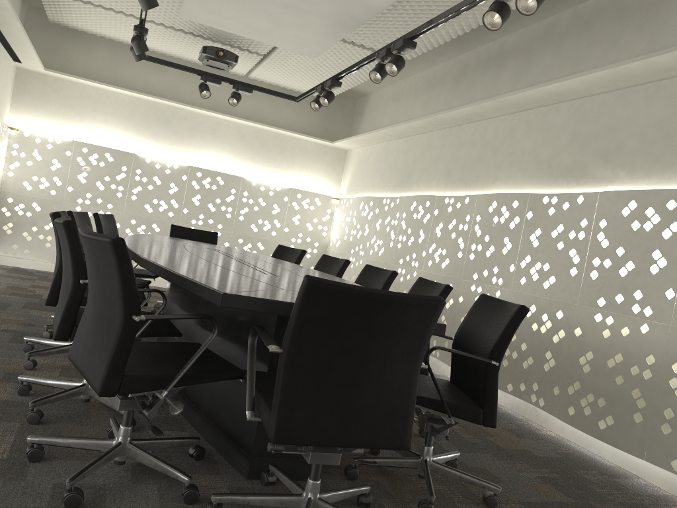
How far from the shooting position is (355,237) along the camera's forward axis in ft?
21.2

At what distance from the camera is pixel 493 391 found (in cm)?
206

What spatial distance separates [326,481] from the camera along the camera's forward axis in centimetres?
211

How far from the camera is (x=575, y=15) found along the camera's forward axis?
384 centimetres

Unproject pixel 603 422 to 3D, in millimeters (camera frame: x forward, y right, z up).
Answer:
(3103, 1405, -891)

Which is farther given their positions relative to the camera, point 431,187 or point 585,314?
point 431,187

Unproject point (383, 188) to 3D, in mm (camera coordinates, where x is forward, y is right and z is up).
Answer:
(6147, 475, 683)

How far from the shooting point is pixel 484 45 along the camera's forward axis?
4.80 m

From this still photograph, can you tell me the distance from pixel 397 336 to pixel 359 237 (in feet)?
15.7

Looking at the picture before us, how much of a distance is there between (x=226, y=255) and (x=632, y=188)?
236 cm

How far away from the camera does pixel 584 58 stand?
12.1ft

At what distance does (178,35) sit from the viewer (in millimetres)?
5471

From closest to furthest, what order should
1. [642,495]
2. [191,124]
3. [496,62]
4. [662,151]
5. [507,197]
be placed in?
[642,495] → [662,151] → [507,197] → [496,62] → [191,124]

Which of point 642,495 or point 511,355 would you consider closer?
point 642,495

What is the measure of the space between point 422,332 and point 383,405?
0.23 m

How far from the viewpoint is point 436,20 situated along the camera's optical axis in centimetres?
303

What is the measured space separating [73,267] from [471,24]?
3136mm

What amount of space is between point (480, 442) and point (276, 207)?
4.64m

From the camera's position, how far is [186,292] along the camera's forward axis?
279 cm

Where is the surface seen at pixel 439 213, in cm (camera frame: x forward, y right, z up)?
(490, 84, 34)

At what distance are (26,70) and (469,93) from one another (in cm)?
447

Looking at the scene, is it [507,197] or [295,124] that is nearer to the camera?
[507,197]

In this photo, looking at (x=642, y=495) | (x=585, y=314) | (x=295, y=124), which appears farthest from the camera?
(x=295, y=124)
